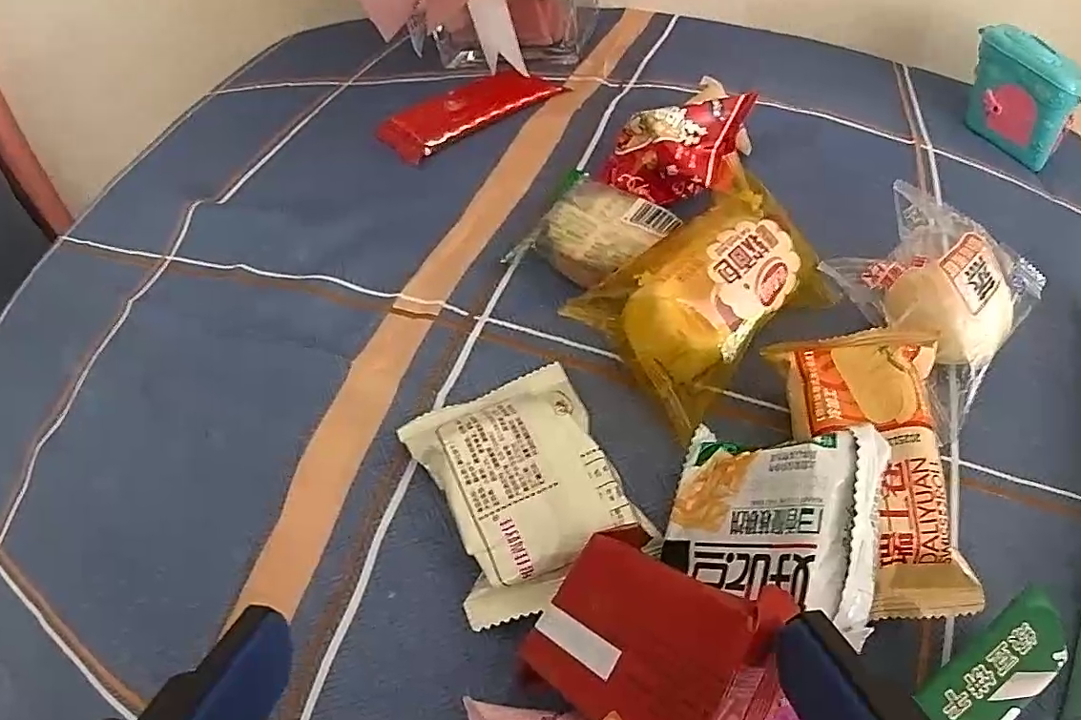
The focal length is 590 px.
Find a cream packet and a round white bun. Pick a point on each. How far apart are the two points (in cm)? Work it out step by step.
Cream packet: pixel (520, 484), depth ≈ 18.6 cm
Round white bun: pixel (949, 303), depth ≈ 17.1 cm
Gap across the image ≈ 17.0 cm
Depth gap = 18.6 - 17.1 = 1.5 cm
Distance = √(gap across the image² + depth gap²) = √(17.0² + 1.5²) = 17.1 cm
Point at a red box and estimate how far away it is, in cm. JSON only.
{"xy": [654, 656], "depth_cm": 12.7}
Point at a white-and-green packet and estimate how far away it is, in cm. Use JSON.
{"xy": [778, 523], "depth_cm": 14.0}
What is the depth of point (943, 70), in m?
0.333
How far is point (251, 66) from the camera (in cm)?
49.6
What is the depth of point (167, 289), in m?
0.300
